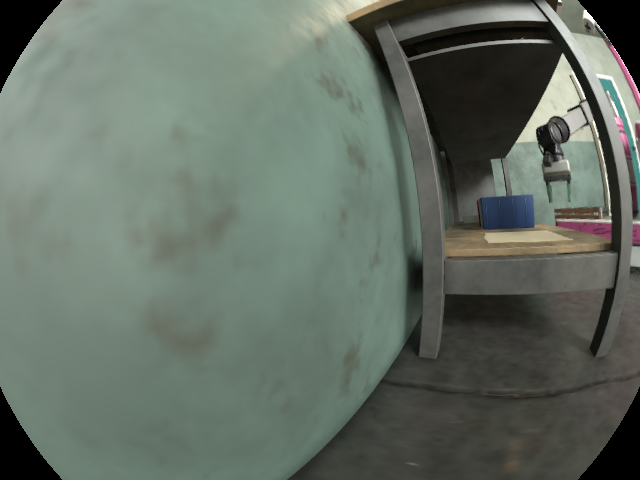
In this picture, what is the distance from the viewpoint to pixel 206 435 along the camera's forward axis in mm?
100

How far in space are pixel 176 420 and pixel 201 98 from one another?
0.782 ft

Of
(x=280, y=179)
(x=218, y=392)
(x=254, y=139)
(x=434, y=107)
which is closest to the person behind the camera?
(x=218, y=392)

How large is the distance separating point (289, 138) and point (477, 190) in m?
1.830

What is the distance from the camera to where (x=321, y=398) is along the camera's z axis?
21.1 cm

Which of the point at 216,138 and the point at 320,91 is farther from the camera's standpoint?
the point at 320,91

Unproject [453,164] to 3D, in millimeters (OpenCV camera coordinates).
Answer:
(1145, -648, 1491)

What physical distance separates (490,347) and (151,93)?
0.683 meters

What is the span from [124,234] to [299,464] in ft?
1.077

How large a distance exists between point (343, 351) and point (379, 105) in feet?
1.597

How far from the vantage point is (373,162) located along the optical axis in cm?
33.9

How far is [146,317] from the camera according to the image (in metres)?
0.091

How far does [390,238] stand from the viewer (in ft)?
1.247

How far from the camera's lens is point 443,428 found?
19.4 cm

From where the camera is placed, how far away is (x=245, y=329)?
0.146 meters

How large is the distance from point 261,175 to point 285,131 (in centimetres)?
5.8

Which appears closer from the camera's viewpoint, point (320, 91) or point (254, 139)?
point (254, 139)

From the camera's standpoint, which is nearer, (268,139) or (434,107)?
(268,139)

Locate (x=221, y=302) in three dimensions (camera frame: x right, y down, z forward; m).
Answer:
(-0.069, 0.044, 0.133)

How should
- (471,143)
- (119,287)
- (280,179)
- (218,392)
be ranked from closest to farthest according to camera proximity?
1. (119,287)
2. (218,392)
3. (280,179)
4. (471,143)

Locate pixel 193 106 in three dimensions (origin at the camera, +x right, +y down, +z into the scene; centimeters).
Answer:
(-9.2, -9.7, 11.3)

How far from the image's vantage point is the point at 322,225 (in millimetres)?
224

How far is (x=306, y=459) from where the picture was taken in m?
0.180
